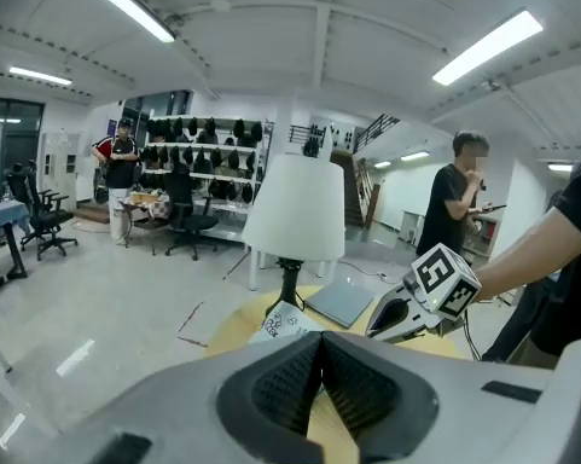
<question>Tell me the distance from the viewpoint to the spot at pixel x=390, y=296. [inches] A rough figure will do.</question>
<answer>Estimated at 11 in.</answer>
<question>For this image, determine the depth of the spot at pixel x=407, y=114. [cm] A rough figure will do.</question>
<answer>I'd estimate 249 cm.</answer>
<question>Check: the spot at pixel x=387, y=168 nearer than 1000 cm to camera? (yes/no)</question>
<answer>Yes.</answer>
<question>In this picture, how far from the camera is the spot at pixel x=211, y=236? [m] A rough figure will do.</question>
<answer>Roughly 2.70 m from the viewpoint.</answer>
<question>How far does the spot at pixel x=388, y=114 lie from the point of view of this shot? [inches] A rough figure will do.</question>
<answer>Around 102 in.</answer>
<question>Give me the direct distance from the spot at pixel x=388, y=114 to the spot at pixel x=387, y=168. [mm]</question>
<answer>Straight line: 2378 mm.</answer>
